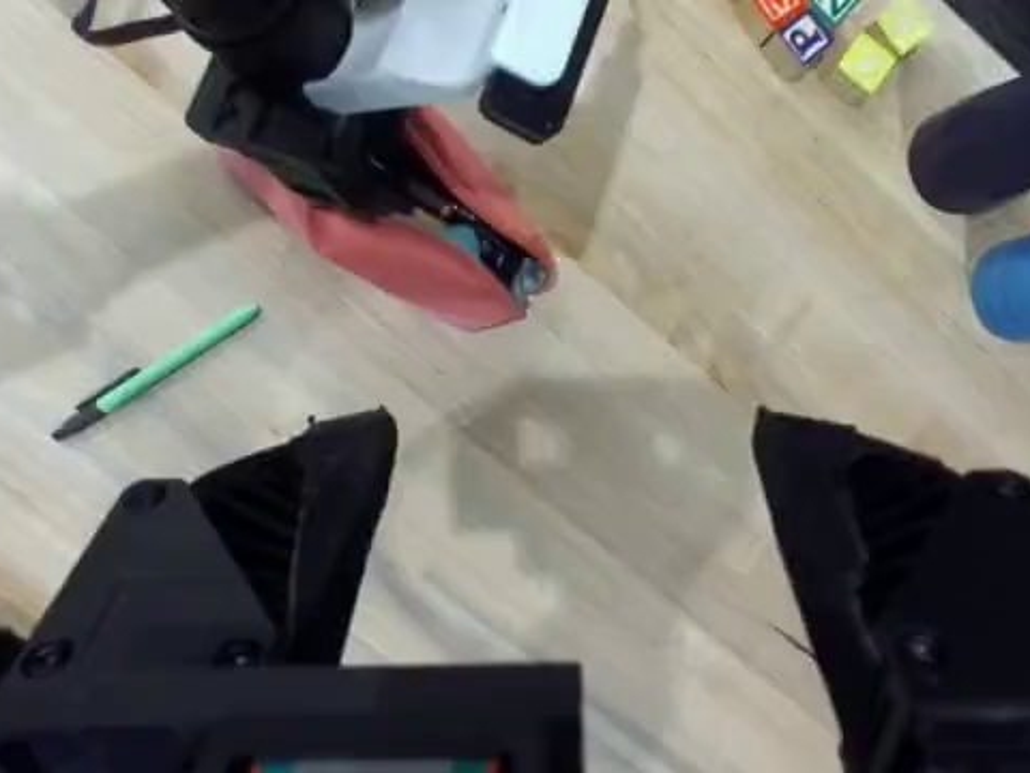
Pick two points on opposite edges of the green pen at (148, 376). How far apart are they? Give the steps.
Real span: about 14.8 cm
Endpoints: (52, 436), (258, 309)
Apparent span = sqrt((258 - 52)^2 + (436 - 309)^2) = 242 px
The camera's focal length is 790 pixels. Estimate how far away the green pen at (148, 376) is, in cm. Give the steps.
Depth = focal length * real span / apparent span = 790 * 14.8 / 242 = 48.3 cm
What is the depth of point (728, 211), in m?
0.541
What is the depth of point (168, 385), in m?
0.500
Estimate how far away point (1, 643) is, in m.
0.482
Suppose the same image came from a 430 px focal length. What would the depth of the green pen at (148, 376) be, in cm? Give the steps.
Depth = focal length * real span / apparent span = 430 * 14.8 / 242 = 26.3 cm
